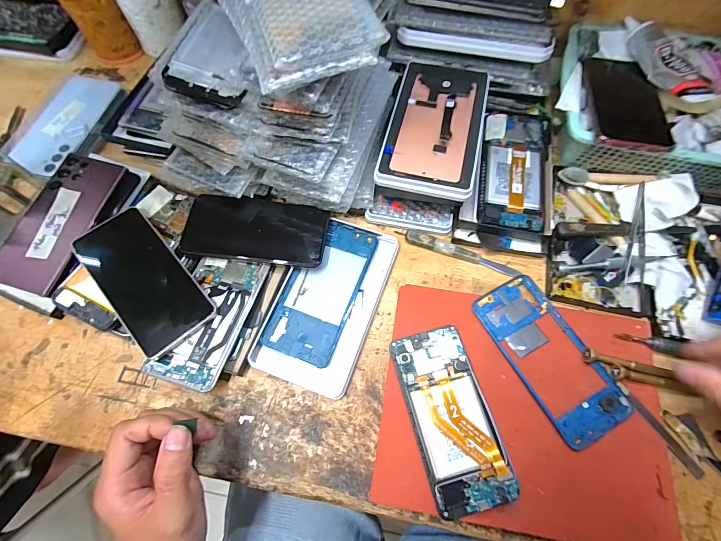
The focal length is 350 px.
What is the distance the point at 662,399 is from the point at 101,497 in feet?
1.547

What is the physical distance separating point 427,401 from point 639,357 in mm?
215

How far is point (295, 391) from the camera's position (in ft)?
1.109

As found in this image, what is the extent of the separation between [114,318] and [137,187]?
160 mm

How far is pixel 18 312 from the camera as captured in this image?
0.364 metres

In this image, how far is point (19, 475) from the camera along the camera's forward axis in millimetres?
495

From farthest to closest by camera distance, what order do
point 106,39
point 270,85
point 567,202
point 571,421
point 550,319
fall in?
point 106,39, point 567,202, point 550,319, point 571,421, point 270,85

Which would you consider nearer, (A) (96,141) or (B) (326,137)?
(B) (326,137)

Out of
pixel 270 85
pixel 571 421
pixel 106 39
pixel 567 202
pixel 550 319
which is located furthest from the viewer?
pixel 106 39

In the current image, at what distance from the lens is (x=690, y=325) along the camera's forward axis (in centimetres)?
35.5

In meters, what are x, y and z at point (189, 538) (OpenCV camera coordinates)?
(-0.120, 0.189, 0.244)

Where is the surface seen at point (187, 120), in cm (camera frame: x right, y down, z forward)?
(-17.3, -15.0, 34.5)

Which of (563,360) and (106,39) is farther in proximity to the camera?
(106,39)

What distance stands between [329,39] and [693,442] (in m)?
0.455

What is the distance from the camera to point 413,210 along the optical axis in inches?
15.60

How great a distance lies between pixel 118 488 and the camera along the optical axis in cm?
24.1

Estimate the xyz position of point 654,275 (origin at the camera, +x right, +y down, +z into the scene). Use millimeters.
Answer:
(299, 5, 352)

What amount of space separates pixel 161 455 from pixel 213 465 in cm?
8.0

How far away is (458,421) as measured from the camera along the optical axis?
31.3 centimetres

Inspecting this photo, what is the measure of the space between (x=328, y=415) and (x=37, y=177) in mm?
438

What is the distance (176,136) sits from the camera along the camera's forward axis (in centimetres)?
35.2

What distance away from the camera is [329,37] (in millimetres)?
253

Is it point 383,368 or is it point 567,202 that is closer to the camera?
point 383,368
